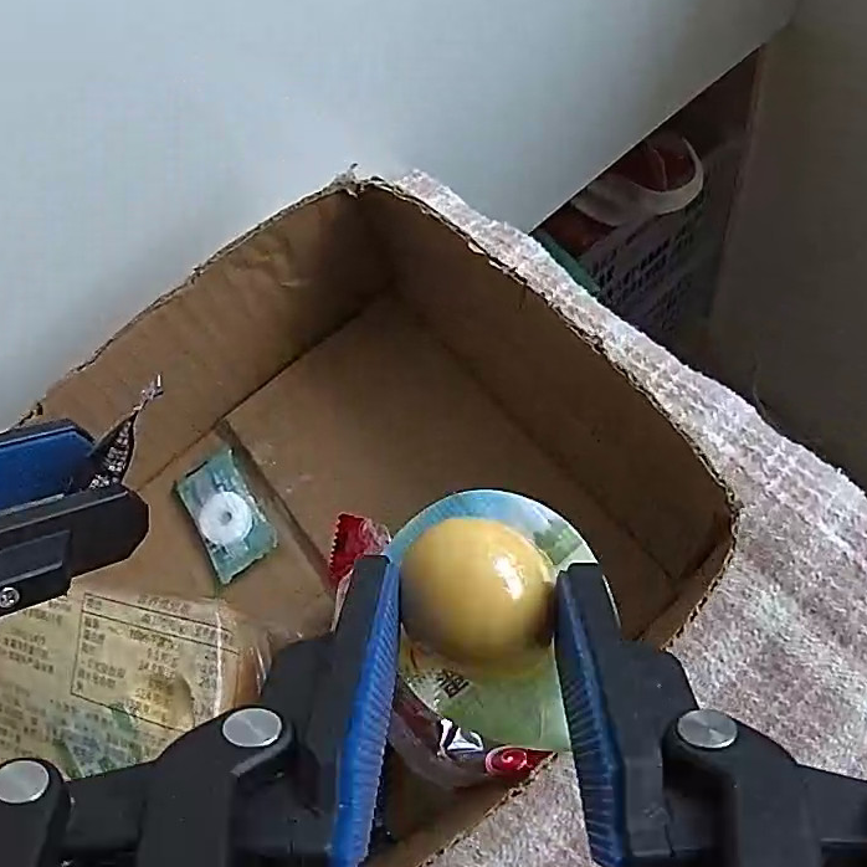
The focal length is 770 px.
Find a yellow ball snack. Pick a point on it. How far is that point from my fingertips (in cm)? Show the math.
Where the fingertips would meet: pixel (473, 602), depth ≈ 12.9 cm
Yellow ball snack: pixel (473, 578), depth ≈ 11.8 cm
Forward = object depth − fingertip depth = 11.8 − 12.9 = -1.1 cm
Right of the fingertips ≈ 0.0 cm
Down from the fingertips ≈ -0.7 cm
Distance = √(forward² + right² + down²) = √((-1.1)² + 0.0² + (-0.7)²) = 1.3 cm
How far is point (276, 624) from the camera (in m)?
0.233
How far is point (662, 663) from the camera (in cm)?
9.5
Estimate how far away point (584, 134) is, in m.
0.432
